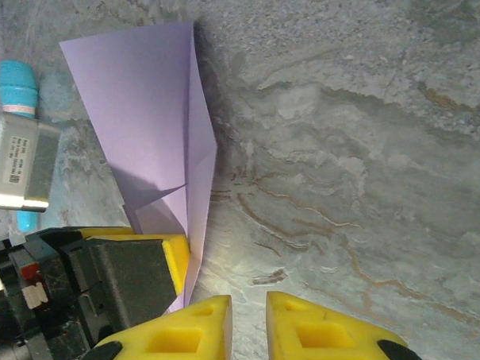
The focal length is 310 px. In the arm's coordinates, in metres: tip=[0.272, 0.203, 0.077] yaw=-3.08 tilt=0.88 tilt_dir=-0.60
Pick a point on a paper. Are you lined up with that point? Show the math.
Paper: at (155, 101)
Spot straight below the gripper: (344, 273)
Offset right in the image ≈ -0.123 m
Offset up in the image ≈ 0.104 m
Image right, in the arm's axes = (cos(yaw), sin(yaw)) = (cos(-3.08), sin(-3.08)) = (-0.998, -0.062)
Image up, in the arm's axes = (-sin(yaw), cos(yaw)) = (0.062, -0.998)
Move = offset right * image right + offset up * image up = -0.123 * (-0.998, -0.062) + 0.104 * (0.062, -0.998) = (0.129, -0.096) m
New position = tip + move = (0.272, 0.203) + (0.129, -0.096) = (0.401, 0.107) m
Distance to move = sqrt(0.129^2 + (-0.096)^2) = 0.161 m
Lined up (within 0.02 m)? 0.161 >= 0.02, so no
